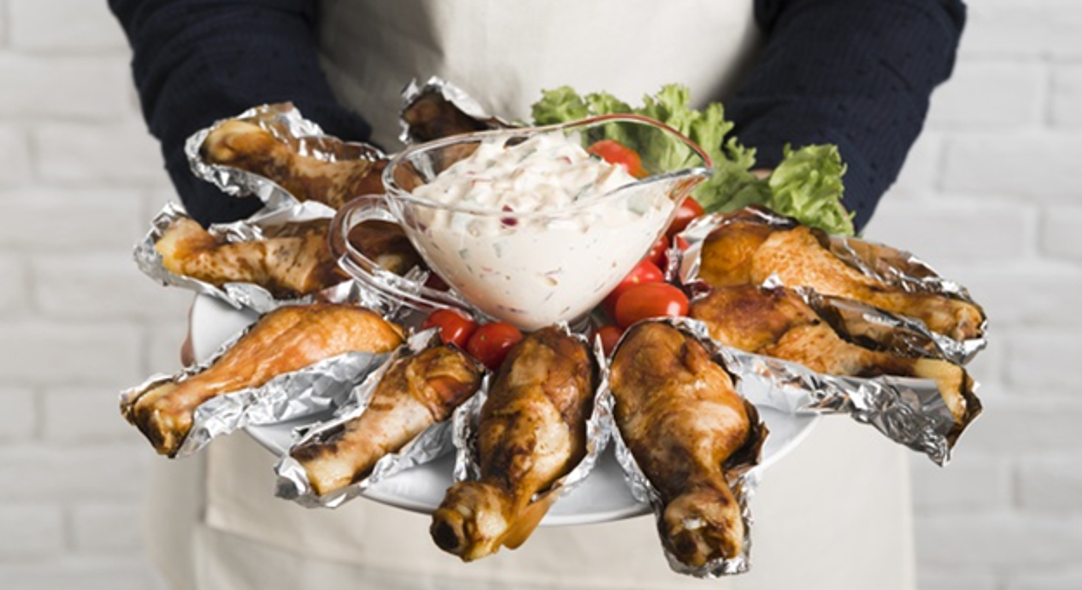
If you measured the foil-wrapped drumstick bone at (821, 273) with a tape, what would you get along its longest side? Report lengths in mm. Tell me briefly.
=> Around 133 mm, longest side.
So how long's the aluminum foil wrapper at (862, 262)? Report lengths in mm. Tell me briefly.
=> Somewhere around 146 mm.
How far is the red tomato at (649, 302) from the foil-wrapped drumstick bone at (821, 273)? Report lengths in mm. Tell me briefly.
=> approx 85 mm
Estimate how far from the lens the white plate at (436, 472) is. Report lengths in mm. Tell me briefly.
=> About 768 mm.
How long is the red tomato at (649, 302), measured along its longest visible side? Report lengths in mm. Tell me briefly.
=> Around 32 mm, longest side.
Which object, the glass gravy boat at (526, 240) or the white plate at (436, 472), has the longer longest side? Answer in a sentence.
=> bigger is the white plate
